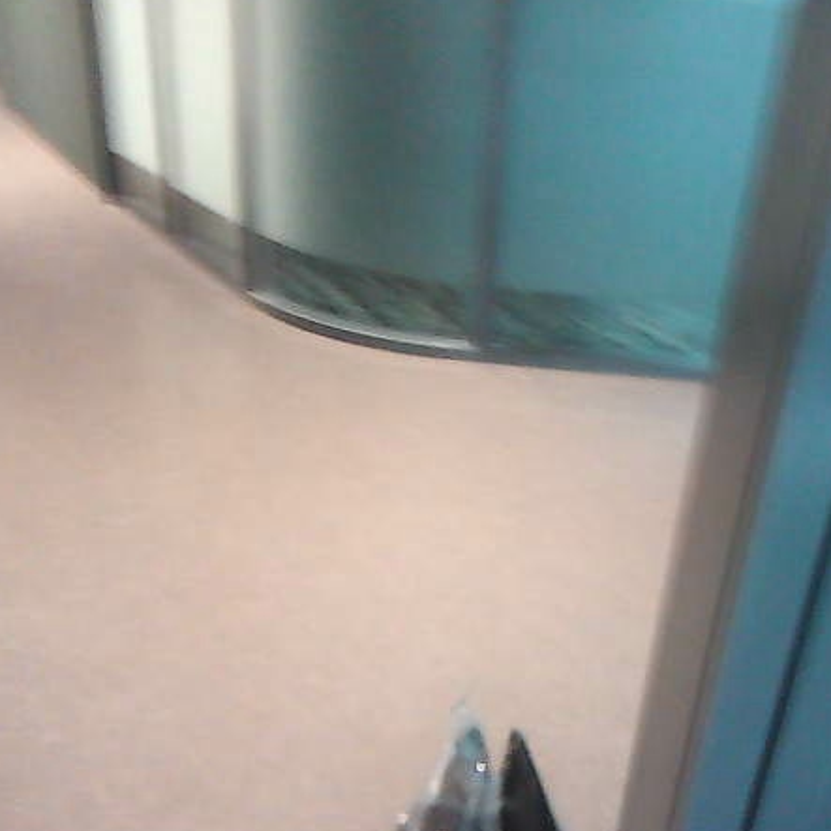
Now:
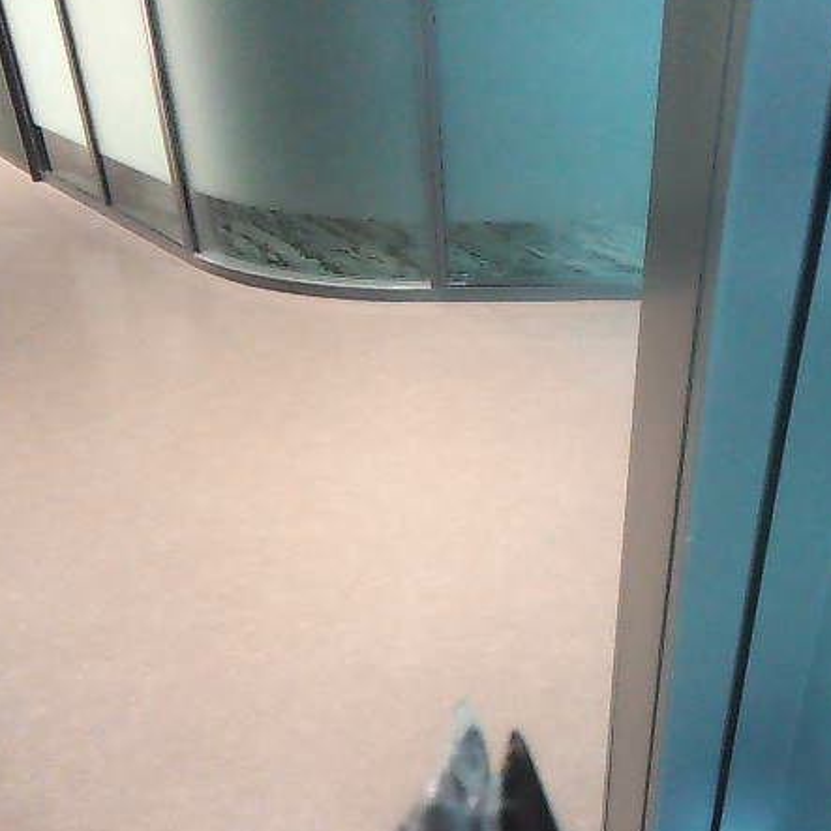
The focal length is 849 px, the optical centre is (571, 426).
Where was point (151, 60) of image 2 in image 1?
[232, 108]
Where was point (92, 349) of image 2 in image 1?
[142, 376]
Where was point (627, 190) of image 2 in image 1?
[672, 273]
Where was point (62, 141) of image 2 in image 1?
[136, 169]
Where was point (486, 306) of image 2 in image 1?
[524, 371]
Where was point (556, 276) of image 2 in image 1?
[595, 348]
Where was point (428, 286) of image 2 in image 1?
[471, 346]
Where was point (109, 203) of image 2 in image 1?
[174, 235]
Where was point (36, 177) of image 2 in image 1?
[105, 200]
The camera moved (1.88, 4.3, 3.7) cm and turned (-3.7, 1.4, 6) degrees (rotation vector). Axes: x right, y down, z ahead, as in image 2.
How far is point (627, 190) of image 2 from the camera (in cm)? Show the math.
Same point in image 1: (672, 273)
Lens distortion: small
With the camera's turn undone = (672, 273) rotated by (3.7, -1.4, -6) degrees = (633, 207)
Disparity in y = 207 - 190 = 17 px
Pixels from centre = 207 - 426 = -219 px
Depth = (focal length × move down - pixels from centre × move ahead) / disparity = (849 × 4.3 - (-219) × 3.7) / 17 = (3650.7 - (-810.3)) / 17 = 4461 / 17 = 262.4 cm
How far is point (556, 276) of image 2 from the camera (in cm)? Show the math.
Same point in image 1: (595, 348)
Lens distortion: small
With the camera's turn undone = (595, 348) rotated by (3.7, -1.4, -6) degrees = (563, 291)
Disparity in y = 291 - 276 = 15 px
Pixels from centre = 291 - 426 = -135 px
Depth = (focal length × move down - pixels from centre × move ahead) / disparity = (849 × 4.3 - (-135) × 3.7) / 15 = (3650.7 - (-499.5)) / 15 = 4150.2 / 15 = 276.7 cm
